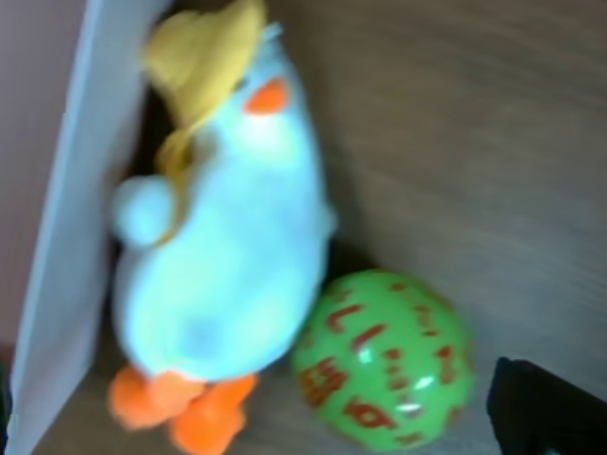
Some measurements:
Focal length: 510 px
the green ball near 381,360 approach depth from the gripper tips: 2 inches
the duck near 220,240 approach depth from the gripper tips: 3 inches
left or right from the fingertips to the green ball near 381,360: right
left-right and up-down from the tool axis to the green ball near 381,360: right by 2 inches and down by 2 inches
